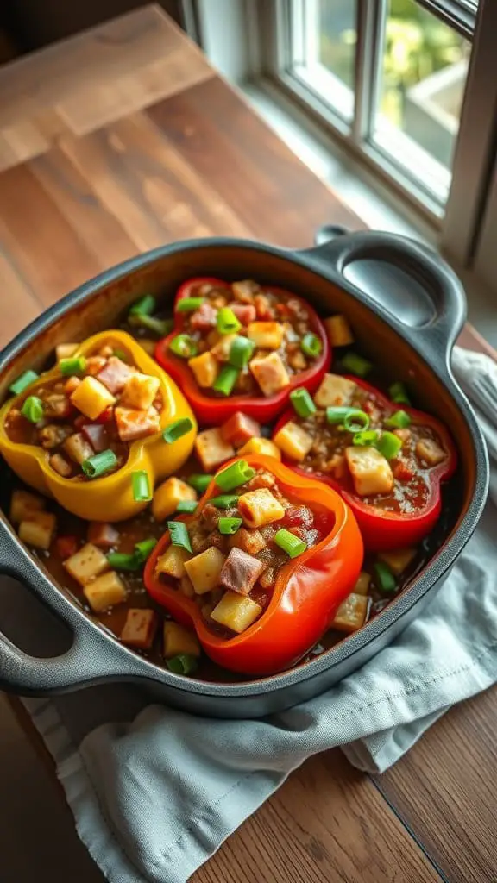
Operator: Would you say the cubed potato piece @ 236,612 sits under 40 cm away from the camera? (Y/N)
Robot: N
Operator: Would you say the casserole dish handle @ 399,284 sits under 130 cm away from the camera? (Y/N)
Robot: Y
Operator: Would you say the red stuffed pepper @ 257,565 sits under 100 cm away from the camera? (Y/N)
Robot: Y
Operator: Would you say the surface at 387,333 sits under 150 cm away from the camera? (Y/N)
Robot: Y
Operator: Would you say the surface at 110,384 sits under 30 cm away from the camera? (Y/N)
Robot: N
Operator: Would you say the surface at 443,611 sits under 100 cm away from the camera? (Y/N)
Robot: Y
